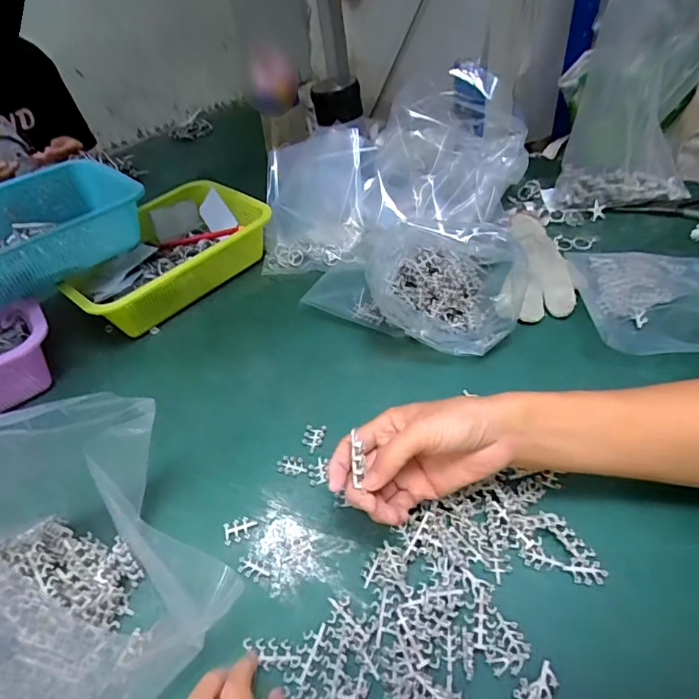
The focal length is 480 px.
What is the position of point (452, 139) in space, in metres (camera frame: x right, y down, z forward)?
(0.143, -0.291, 0.666)

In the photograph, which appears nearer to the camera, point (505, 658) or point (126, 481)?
point (505, 658)

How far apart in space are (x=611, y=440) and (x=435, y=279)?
0.858ft

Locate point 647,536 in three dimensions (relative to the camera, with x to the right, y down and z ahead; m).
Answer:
(0.218, 0.137, 0.353)

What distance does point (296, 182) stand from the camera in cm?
74.8

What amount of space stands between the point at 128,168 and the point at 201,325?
54.1cm

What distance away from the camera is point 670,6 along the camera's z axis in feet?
1.729

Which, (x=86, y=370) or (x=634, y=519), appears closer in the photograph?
(x=634, y=519)

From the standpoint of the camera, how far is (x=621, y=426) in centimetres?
32.2

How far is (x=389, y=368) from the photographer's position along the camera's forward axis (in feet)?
1.724

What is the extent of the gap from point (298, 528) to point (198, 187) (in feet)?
1.781

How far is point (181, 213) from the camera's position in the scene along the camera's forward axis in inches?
28.66

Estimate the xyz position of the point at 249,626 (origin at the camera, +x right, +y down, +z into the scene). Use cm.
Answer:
(-7.2, 19.9, 34.6)

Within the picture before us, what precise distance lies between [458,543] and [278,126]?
2.313 ft

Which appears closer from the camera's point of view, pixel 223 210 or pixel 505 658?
pixel 505 658

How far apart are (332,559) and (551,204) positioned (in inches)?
23.03

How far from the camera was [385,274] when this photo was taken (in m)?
0.532

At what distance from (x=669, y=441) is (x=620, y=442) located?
0.031 m

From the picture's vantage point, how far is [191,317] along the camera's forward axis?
0.628 meters

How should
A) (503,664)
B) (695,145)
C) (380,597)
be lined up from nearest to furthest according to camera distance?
(503,664), (380,597), (695,145)

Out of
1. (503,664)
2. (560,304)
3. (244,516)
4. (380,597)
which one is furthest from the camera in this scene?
(560,304)

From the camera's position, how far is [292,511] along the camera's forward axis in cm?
40.8

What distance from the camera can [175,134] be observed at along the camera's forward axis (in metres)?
1.106
